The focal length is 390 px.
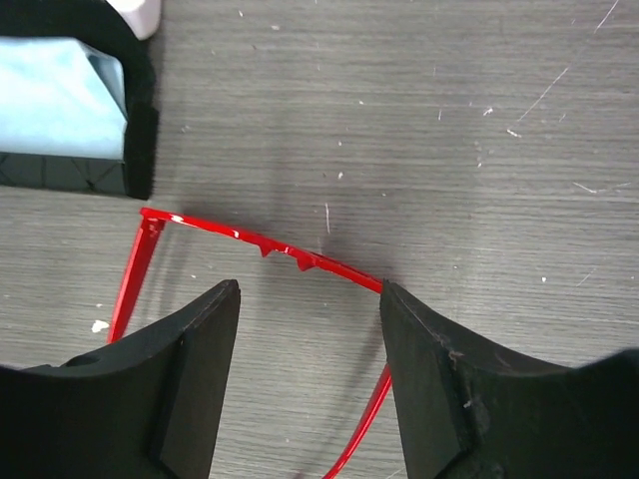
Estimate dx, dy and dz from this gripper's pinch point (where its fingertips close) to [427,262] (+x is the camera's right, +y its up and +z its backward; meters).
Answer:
(0.065, 0.007, -0.067)

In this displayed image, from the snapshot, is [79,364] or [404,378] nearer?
[79,364]

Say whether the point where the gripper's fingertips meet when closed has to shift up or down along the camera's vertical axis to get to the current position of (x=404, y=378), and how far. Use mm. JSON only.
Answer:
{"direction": "down", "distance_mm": 21}

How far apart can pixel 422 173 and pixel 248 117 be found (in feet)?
0.337

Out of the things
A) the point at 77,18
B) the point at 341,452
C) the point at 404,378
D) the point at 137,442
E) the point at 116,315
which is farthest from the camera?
the point at 341,452

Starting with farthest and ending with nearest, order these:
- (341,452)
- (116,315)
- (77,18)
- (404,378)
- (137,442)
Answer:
(341,452)
(116,315)
(77,18)
(404,378)
(137,442)

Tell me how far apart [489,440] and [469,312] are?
6.45 inches

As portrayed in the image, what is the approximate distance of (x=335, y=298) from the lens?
222 mm

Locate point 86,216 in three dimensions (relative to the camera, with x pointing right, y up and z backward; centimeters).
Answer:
(-13.7, 1.7, -23.4)

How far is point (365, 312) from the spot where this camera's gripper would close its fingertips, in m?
0.081

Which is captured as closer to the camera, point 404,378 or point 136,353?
point 136,353

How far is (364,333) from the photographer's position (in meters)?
0.222

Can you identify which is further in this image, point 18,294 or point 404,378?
point 18,294

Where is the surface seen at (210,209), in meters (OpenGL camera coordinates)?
(-0.060, 0.020, -0.227)

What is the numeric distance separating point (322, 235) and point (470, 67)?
121 millimetres

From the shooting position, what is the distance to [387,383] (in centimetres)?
21.7

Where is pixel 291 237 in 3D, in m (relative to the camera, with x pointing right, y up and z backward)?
(-0.013, 0.004, -0.223)

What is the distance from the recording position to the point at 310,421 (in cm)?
22.7

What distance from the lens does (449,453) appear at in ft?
0.251

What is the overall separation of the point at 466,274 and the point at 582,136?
9.5cm

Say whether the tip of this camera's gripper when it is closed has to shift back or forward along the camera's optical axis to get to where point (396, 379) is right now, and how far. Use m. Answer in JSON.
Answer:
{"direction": "back", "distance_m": 0.025}

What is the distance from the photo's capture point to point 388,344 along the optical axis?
138 mm

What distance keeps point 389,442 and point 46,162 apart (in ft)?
0.793

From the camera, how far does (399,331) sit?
11.8 centimetres

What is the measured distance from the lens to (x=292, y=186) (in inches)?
8.72

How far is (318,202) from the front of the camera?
0.221 m

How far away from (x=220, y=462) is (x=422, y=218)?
18.7 cm
